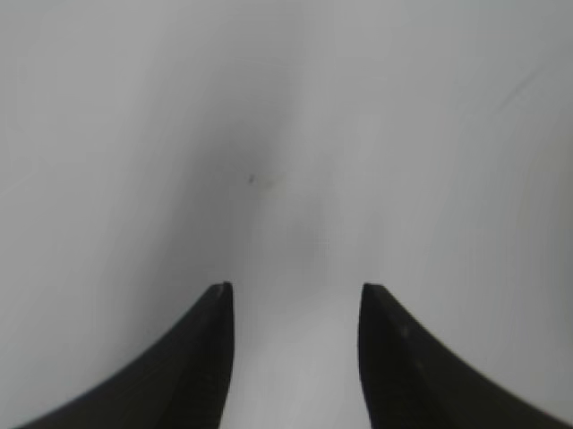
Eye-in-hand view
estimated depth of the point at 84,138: 23.7 centimeters
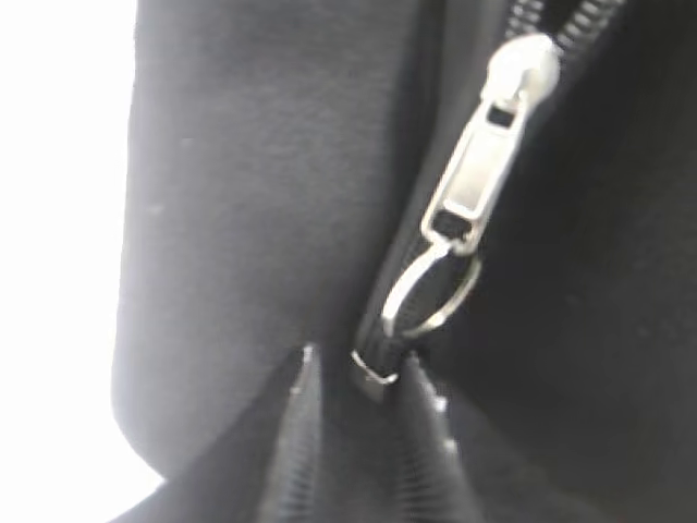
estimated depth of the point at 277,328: 13.3 centimeters
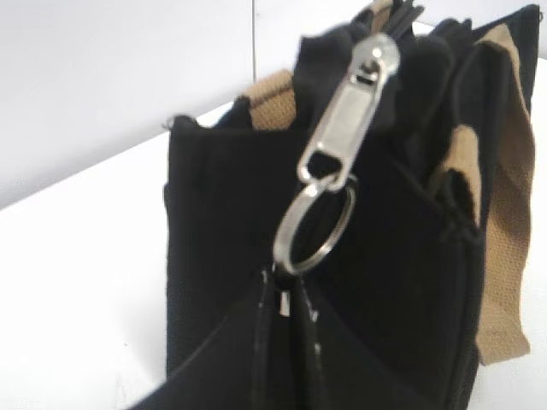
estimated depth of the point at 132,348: 27.7 centimeters
